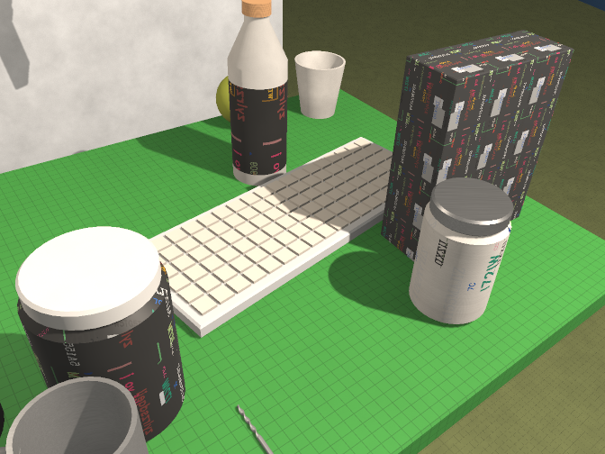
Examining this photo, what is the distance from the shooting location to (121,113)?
2.944 ft

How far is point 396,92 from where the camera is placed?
2636 mm

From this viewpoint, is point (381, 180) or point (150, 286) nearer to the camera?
point (150, 286)

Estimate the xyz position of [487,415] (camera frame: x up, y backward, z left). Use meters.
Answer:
(-0.428, -1.242, -0.420)

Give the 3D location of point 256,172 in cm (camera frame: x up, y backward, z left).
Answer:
(6.3, -65.3, 5.4)

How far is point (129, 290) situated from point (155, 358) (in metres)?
0.06

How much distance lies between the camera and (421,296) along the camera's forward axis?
0.49 metres

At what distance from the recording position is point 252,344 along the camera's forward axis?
0.47m

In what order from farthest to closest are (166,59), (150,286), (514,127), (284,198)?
(166,59) → (284,198) → (514,127) → (150,286)

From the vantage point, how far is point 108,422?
14.26 inches

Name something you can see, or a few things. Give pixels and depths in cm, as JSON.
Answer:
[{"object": "box", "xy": [471, 122], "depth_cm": 47.9}, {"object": "keyboard", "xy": [272, 233], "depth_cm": 56.6}, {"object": "cup", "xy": [319, 82], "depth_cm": 76.6}, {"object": "jar", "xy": [460, 249], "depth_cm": 43.8}]

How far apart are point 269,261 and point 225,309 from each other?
69 mm

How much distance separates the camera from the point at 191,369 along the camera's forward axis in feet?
1.48

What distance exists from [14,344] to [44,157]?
0.47m

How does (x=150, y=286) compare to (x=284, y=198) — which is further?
(x=284, y=198)

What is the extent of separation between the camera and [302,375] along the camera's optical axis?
449mm

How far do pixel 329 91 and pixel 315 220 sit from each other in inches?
10.55

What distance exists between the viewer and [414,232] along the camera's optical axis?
546 millimetres
